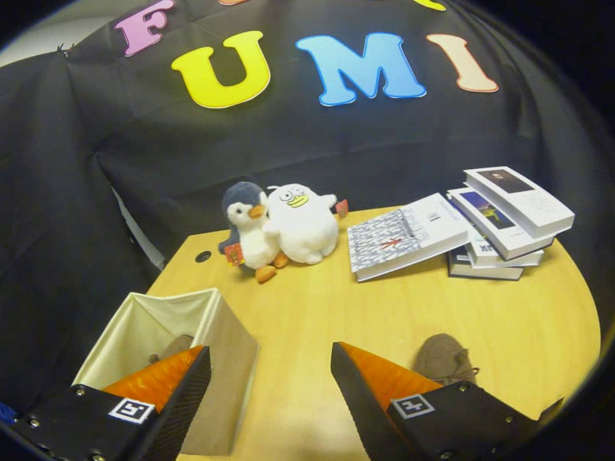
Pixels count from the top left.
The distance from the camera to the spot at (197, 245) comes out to 76.4 cm.
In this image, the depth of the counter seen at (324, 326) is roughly 40.6 cm.
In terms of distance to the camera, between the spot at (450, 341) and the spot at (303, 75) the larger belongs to the spot at (303, 75).
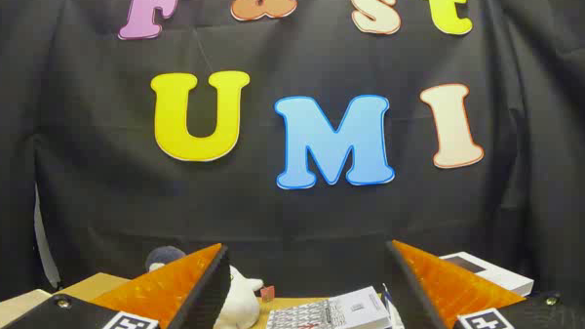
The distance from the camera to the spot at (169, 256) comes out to 59.6 cm.
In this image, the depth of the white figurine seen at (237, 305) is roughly 60.4 cm.
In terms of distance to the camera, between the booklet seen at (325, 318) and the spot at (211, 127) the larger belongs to the spot at (211, 127).
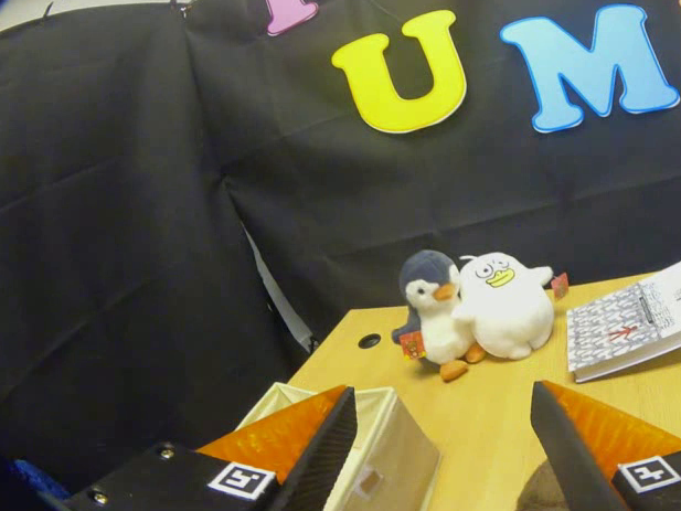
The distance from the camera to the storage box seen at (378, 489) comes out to 28.7 cm.
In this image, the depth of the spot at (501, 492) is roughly 31.1 cm.
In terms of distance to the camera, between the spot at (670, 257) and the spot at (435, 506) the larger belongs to the spot at (670, 257).
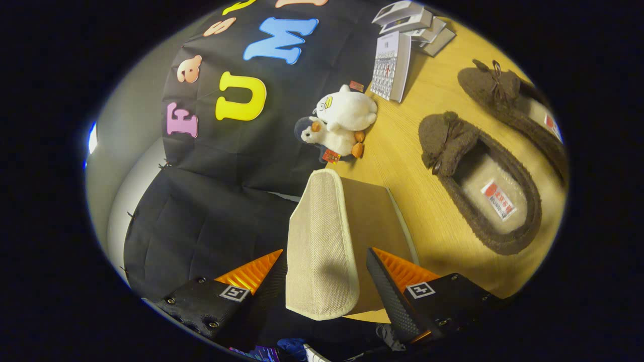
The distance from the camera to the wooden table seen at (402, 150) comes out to 33.1 cm.
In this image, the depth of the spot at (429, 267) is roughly 19.7 cm.
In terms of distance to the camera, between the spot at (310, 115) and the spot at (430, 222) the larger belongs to the spot at (310, 115).
